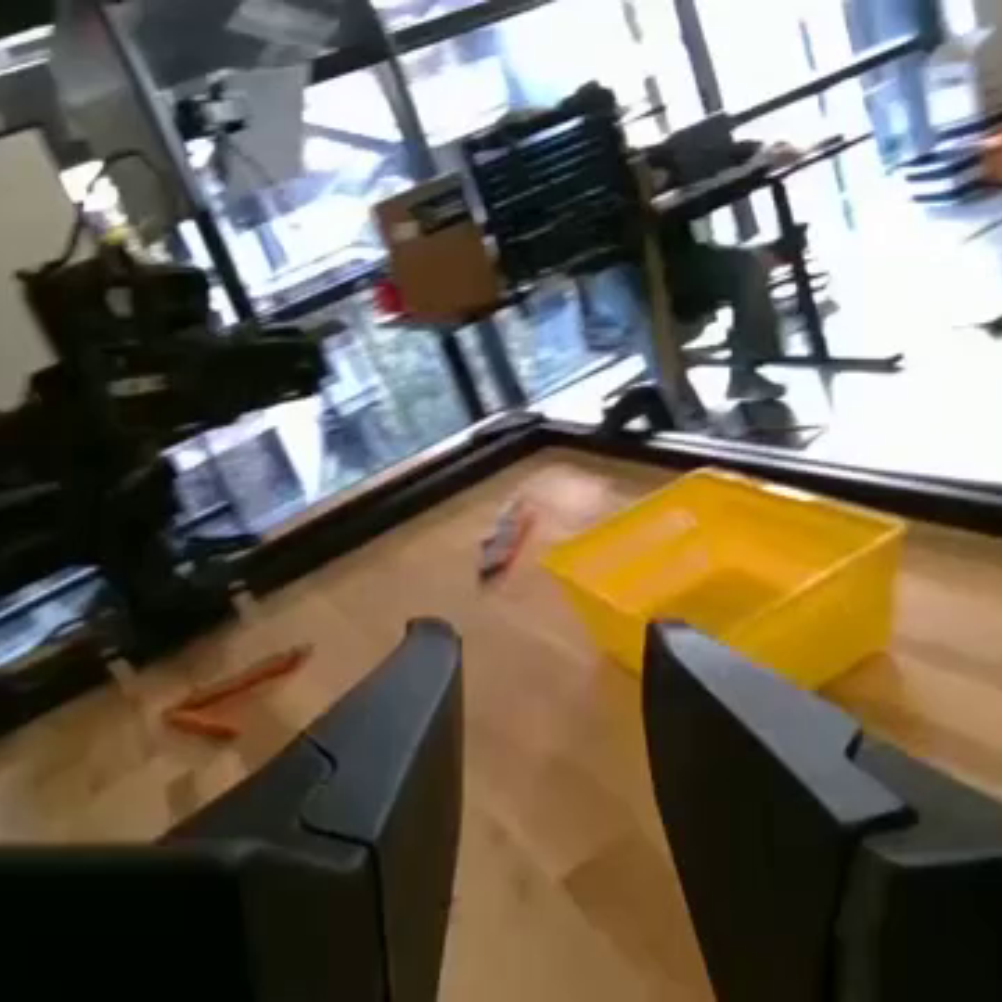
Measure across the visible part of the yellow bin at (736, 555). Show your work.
True size ≈ 17.1 cm
Opposite edges: (544, 561), (890, 589)
Size in pixels = √((890 - 544)² + (589 - 561)²) = 347 px
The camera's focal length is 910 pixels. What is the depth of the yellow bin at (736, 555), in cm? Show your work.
Distance = focal length × true size / size in pixels = 910 × 17.1 / 347 = 44.8 cm
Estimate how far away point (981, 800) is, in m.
0.064
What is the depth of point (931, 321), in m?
3.317
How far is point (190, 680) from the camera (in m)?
0.651
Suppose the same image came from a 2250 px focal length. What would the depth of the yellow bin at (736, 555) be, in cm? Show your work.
Distance = focal length × true size / size in pixels = 2250 × 17.1 / 347 = 110.9 cm
